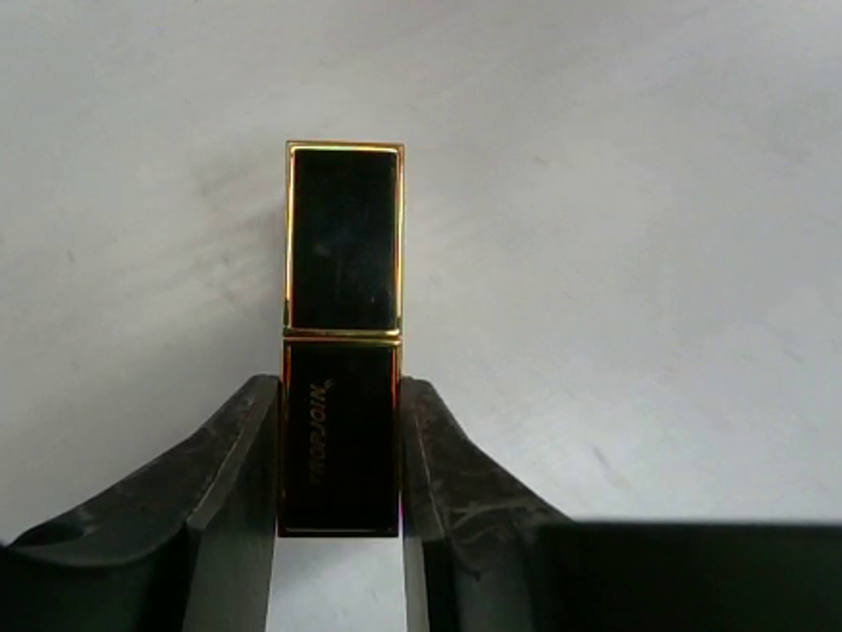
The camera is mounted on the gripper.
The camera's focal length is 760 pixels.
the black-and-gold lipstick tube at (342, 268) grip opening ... 2.1 cm
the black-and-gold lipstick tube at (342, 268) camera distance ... 13.7 cm
